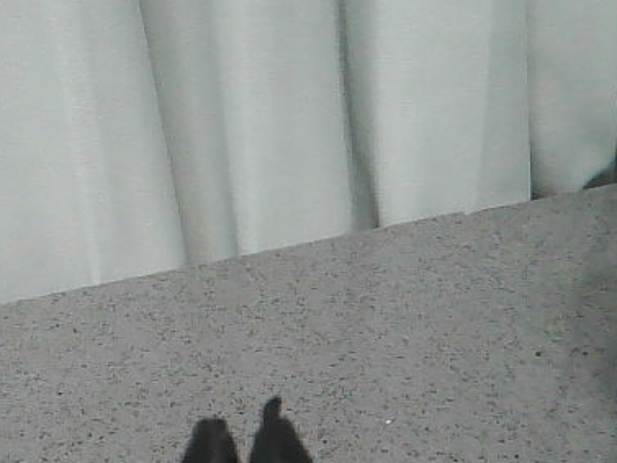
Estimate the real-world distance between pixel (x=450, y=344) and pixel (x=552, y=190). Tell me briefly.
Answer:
That's roughly 10.4 inches.
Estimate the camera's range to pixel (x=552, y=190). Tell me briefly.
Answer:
About 27.9 inches from the camera.
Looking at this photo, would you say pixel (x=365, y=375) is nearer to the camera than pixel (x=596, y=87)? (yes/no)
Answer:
Yes
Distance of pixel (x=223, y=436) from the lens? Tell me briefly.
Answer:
It's roughly 4.0 inches from the lens.
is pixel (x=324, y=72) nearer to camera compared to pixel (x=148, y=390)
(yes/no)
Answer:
No
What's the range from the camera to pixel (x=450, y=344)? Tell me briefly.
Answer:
The depth is 19.6 inches.
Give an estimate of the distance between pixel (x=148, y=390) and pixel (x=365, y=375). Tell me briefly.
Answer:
About 5.0 inches, straight-line.
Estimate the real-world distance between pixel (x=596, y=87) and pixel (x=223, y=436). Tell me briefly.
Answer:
Around 24.9 inches.
